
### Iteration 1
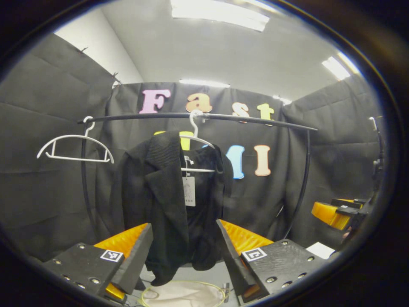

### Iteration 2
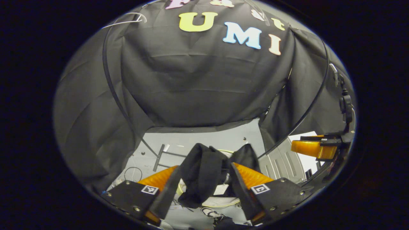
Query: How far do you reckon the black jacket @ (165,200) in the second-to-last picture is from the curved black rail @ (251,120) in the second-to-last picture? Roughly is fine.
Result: The distance is about 35 cm.
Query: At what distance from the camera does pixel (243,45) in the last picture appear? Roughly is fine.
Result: The depth is 25 cm.
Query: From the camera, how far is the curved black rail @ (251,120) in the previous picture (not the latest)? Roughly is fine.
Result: It's 39 cm away.
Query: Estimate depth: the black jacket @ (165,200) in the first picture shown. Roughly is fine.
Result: Looks like 27 cm.
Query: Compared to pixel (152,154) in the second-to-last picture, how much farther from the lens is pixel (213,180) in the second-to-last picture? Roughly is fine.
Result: Roughly 16 cm.
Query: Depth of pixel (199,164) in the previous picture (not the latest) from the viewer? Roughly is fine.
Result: Close to 43 cm.
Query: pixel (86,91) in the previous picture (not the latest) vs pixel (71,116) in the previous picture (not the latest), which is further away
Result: Pixel (86,91) in the previous picture (not the latest) is the farther one.
